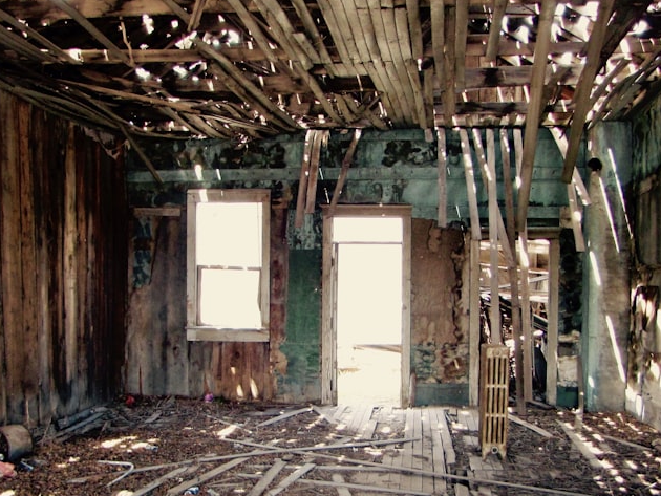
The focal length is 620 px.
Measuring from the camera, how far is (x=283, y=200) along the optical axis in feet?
25.8

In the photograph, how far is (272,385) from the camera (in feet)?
25.4

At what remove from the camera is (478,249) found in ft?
24.3

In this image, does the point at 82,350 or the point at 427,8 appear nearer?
the point at 427,8

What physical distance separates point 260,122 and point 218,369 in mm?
3109

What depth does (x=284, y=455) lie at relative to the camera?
5.48 metres

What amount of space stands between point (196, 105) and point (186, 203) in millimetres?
1891

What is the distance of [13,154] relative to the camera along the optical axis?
5937 millimetres

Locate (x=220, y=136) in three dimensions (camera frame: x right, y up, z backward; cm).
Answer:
(-137, 137, -787)

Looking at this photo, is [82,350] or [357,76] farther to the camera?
[82,350]

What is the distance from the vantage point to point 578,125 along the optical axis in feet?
15.2

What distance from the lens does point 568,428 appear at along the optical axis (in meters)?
6.37

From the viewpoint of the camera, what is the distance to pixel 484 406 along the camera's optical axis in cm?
543

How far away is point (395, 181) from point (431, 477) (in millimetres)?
3861

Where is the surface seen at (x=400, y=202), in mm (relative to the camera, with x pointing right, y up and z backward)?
(861, 543, -7682)

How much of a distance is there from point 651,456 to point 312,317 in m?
4.01

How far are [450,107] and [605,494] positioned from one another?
377cm

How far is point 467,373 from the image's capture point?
748cm

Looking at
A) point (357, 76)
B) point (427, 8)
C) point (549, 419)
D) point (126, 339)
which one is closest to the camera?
point (427, 8)

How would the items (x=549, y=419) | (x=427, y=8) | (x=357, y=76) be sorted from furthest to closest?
(x=549, y=419)
(x=357, y=76)
(x=427, y=8)

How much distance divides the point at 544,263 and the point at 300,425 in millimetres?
6917

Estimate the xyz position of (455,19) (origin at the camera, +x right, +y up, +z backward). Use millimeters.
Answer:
(839, 1519, -4275)

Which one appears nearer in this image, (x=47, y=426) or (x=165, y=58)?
(x=165, y=58)
